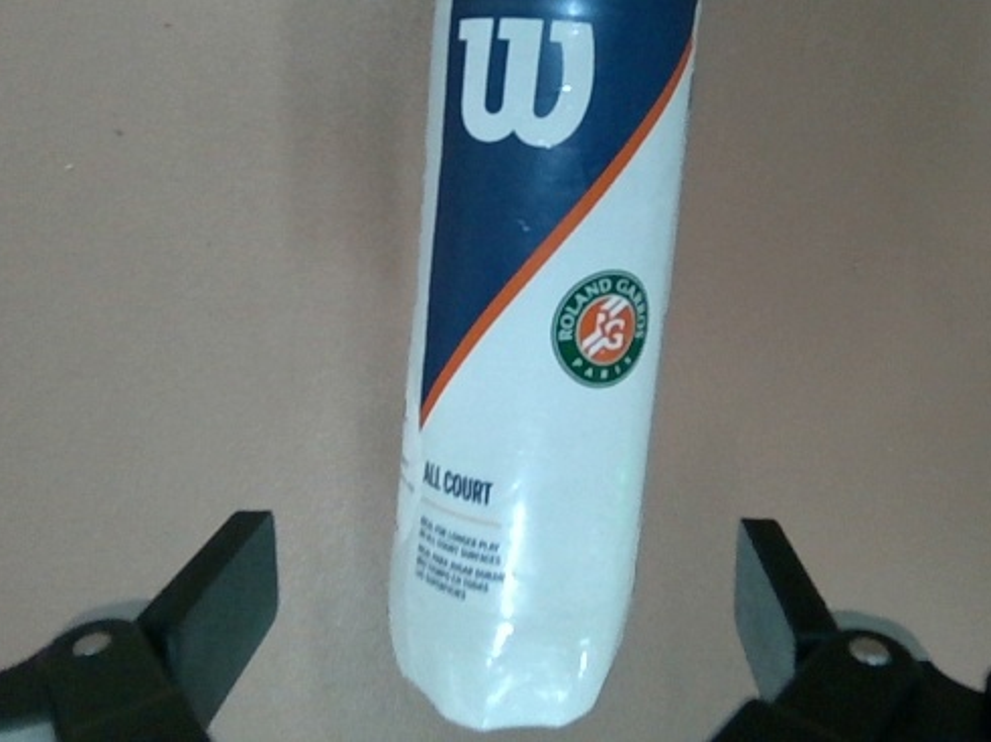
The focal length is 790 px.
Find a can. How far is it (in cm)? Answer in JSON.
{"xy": [561, 69], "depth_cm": 18.6}
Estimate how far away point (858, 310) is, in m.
0.285
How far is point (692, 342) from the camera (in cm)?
27.9
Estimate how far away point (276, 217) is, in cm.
25.6
